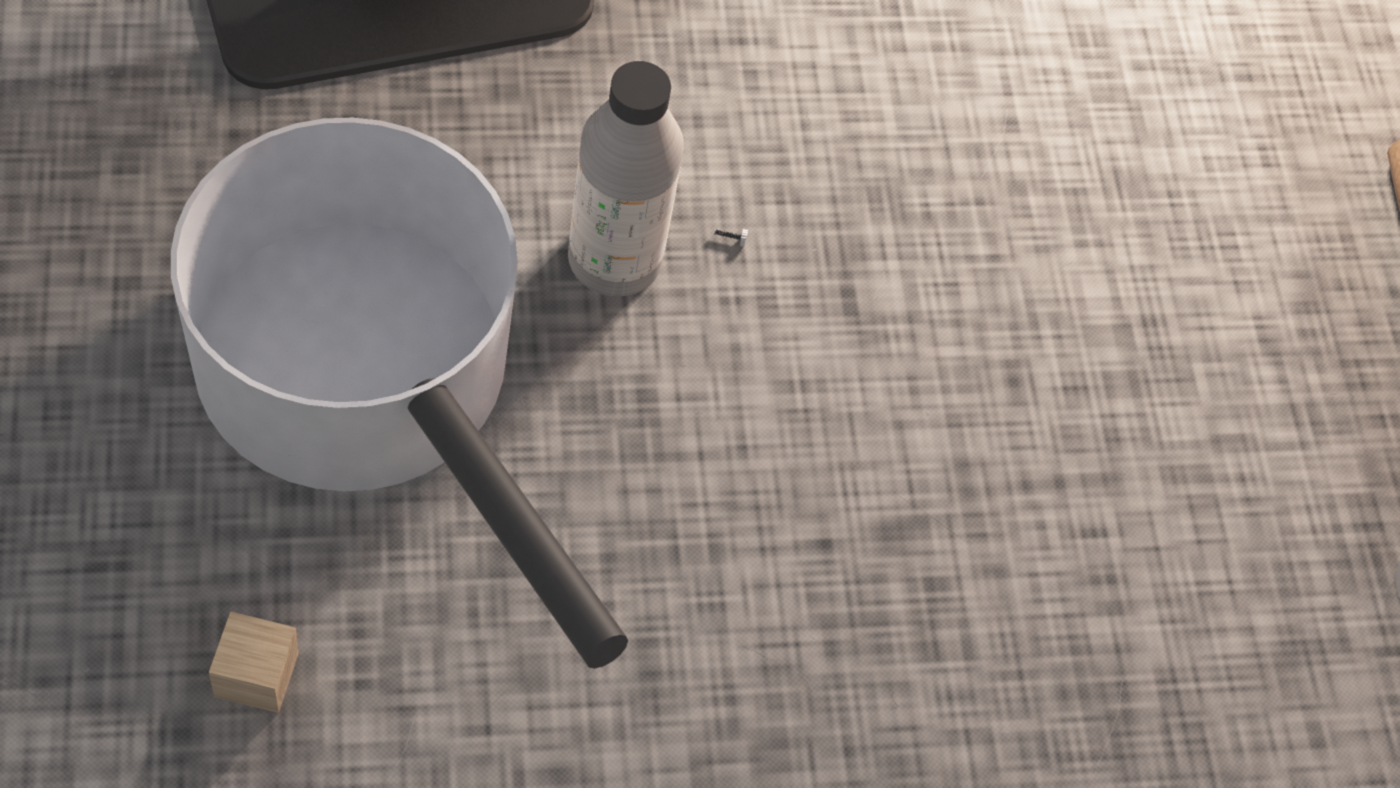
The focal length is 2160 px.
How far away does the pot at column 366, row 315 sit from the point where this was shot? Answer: 1161 mm
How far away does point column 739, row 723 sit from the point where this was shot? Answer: 1077 mm
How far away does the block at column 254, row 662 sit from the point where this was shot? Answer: 1030 mm
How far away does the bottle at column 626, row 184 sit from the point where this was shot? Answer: 1096 mm
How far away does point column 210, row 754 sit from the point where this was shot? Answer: 1039 mm
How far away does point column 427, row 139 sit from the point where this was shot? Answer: 1111 mm
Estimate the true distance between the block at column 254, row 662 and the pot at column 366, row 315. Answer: 218 mm
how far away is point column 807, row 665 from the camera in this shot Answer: 1097 mm
